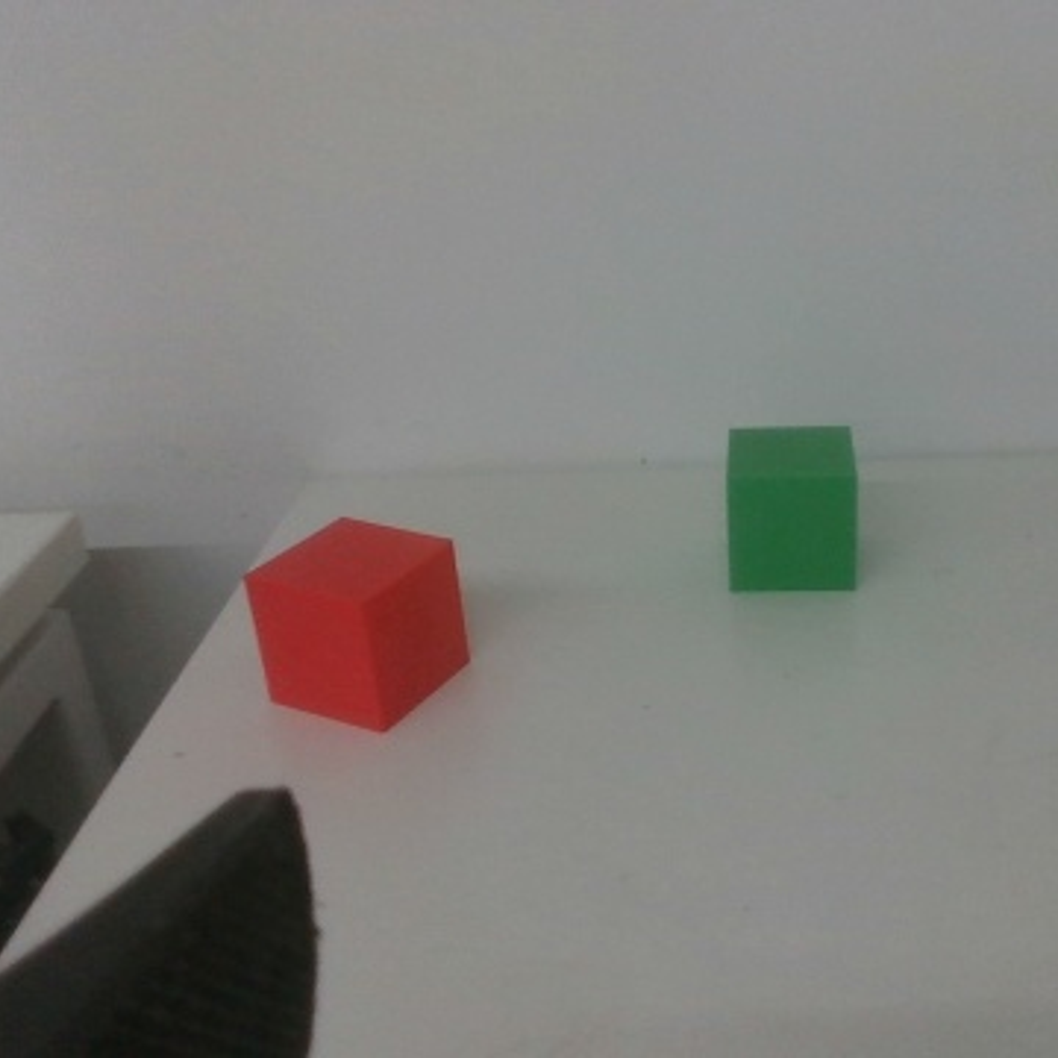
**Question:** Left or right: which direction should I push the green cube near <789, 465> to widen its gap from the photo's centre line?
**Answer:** Right

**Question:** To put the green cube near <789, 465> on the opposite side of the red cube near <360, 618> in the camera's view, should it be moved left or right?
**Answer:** Left

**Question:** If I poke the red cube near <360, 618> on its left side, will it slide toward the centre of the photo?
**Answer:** Yes

